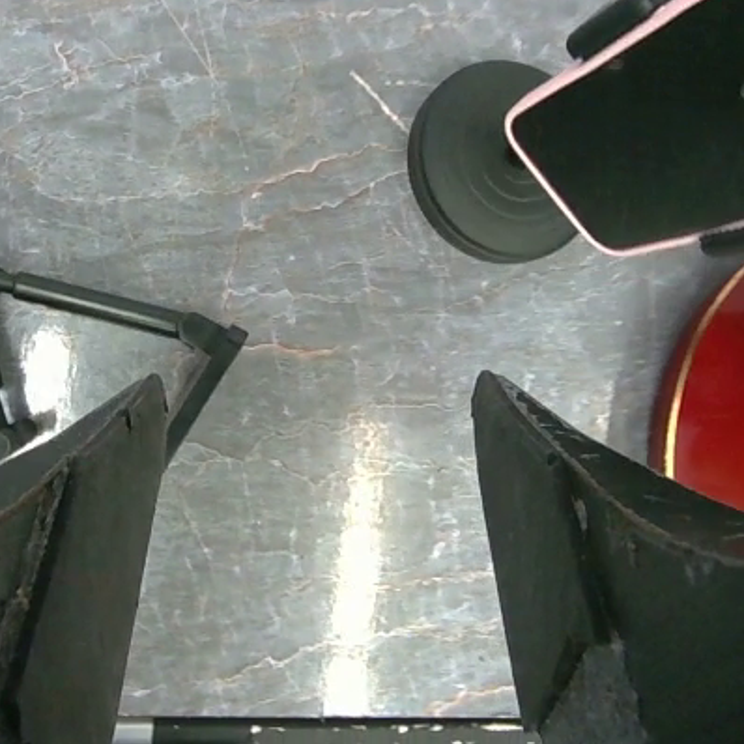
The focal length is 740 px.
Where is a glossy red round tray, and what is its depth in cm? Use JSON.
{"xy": [726, 440], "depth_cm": 42.7}
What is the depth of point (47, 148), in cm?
35.5
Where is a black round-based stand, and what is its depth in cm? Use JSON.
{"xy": [477, 193], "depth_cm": 38.9}
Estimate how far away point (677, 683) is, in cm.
6.6
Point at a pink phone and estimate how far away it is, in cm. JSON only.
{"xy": [643, 143], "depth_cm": 24.5}
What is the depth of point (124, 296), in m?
0.36
